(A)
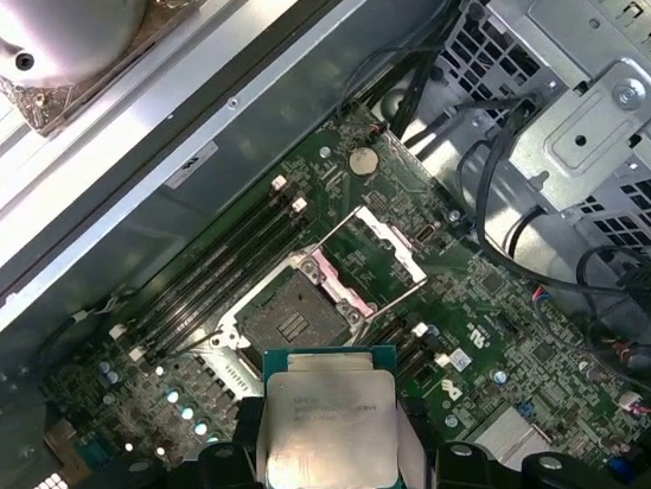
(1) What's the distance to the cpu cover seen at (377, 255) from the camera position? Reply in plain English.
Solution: About 0.330 metres from the camera.
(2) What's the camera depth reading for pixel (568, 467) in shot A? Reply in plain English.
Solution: The depth is 0.103 metres.
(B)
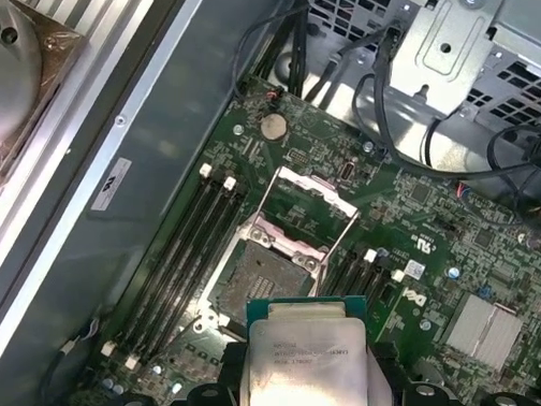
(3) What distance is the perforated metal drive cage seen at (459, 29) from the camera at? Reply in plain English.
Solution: The perforated metal drive cage seen at (459, 29) sits about 0.244 metres away.
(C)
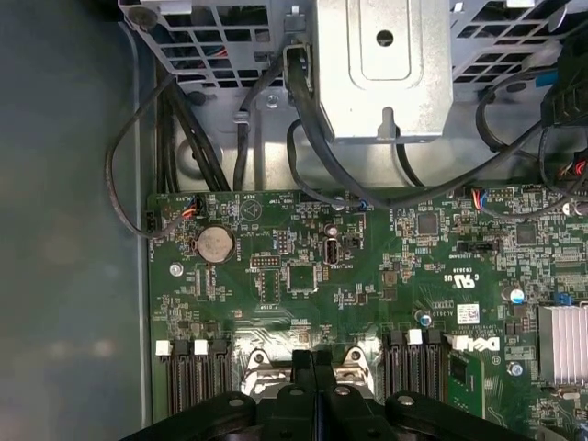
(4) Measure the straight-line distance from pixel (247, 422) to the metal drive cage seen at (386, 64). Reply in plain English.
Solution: ~0.126 metres
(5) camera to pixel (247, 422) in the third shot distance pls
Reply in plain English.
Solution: Approximately 0.104 metres.
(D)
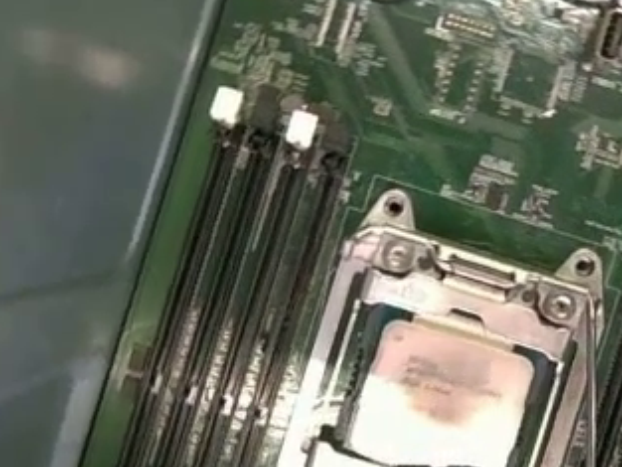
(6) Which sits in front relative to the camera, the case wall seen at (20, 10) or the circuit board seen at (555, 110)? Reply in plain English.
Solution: The case wall is closest.
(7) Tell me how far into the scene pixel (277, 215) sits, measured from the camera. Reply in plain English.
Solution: Somewhere near 0.221 metres.
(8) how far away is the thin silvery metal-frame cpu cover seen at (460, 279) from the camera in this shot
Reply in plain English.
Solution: 0.214 metres from the camera.
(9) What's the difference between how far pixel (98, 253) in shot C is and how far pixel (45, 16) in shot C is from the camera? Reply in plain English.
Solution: Depth difference is 0.034 metres.
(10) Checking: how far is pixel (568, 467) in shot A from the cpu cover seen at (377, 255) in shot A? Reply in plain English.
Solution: approx 0.231 metres
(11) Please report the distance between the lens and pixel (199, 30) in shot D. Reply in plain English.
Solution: Roughly 0.217 metres.
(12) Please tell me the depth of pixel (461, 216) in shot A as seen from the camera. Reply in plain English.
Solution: The camera is 0.333 metres from pixel (461, 216) in shot A.
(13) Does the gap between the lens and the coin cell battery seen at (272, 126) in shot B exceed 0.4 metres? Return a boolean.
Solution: false
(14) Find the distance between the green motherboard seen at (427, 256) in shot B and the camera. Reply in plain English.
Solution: 0.318 metres.
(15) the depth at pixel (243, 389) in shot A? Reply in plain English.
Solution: Somewhere near 0.321 metres.
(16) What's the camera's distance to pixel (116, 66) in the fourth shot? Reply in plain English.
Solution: I'd estimate 0.172 metres.
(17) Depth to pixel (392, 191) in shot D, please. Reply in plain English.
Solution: 0.219 metres, roughly.
